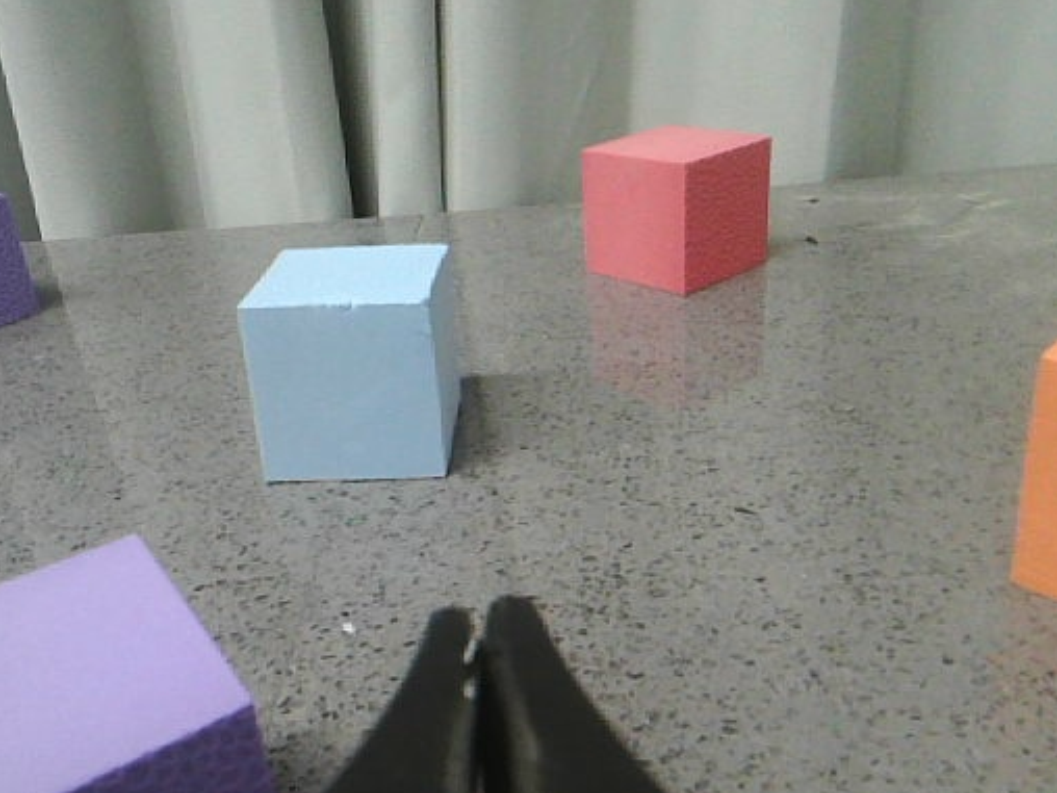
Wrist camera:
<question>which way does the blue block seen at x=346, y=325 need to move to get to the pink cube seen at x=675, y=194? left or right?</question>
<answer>Right.</answer>
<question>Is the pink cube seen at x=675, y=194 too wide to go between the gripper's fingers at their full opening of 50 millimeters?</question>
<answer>Yes.</answer>
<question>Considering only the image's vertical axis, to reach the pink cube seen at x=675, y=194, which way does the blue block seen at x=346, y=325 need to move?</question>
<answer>Up.</answer>
